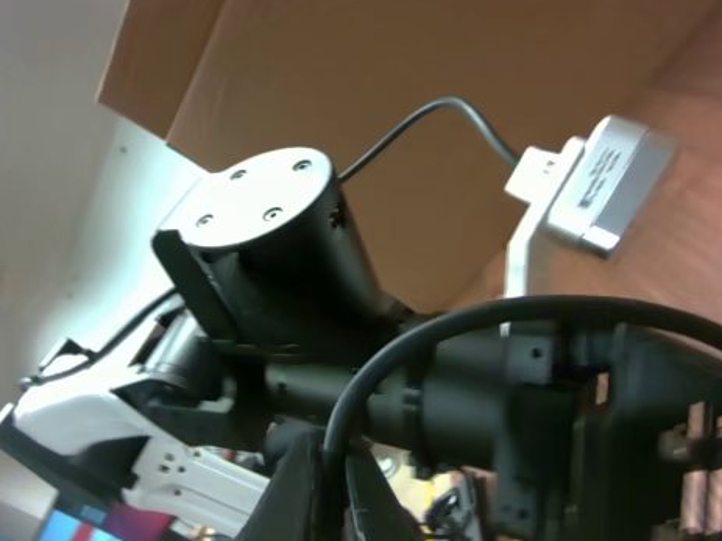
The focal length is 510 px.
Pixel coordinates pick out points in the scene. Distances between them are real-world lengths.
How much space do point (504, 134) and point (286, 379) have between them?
69.8 cm

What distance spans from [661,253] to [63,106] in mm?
2588

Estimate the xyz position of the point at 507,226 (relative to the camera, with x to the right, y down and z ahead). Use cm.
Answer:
(24.5, -7.4, 86.7)

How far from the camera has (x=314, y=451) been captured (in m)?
0.081

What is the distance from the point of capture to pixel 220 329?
7.94 inches

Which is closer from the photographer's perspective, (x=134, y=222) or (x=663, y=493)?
(x=663, y=493)

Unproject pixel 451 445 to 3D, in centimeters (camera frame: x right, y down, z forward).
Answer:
(3.1, 6.0, 17.5)

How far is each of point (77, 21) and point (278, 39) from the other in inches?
75.06

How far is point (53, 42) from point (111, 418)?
2537 millimetres

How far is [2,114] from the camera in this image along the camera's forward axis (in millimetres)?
2337

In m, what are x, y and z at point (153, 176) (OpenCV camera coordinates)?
(-1.026, -0.463, 2.438)

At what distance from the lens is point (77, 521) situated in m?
1.556

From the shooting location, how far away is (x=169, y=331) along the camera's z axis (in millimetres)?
242

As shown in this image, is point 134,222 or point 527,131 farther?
point 134,222

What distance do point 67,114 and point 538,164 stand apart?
2691 mm

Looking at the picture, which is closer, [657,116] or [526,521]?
[526,521]

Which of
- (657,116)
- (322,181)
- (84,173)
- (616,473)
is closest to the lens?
(616,473)

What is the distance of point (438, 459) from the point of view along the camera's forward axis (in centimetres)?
18.3

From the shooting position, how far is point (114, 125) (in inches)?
92.20

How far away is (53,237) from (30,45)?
3.137 ft

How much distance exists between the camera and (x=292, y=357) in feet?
0.644

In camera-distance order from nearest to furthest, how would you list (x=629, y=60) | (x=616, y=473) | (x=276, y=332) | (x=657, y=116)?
(x=616, y=473), (x=276, y=332), (x=657, y=116), (x=629, y=60)

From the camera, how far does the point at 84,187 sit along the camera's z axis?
2486 mm
